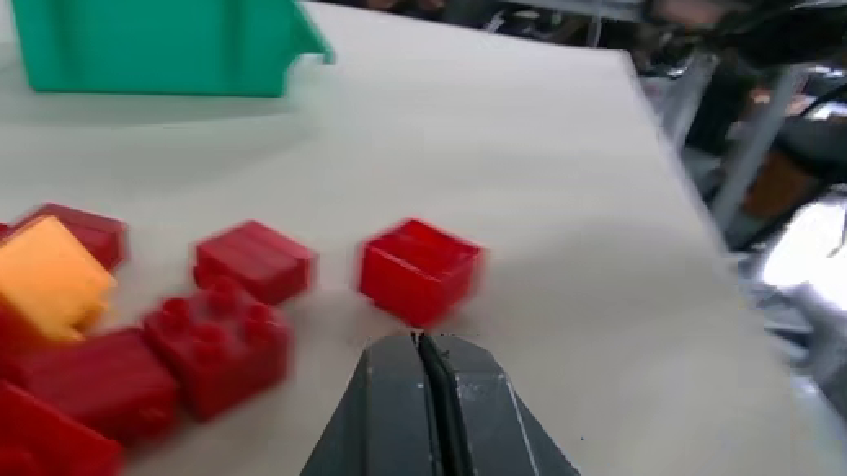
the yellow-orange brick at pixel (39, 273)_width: 3.3 cm
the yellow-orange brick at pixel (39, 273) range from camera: 17.6 cm
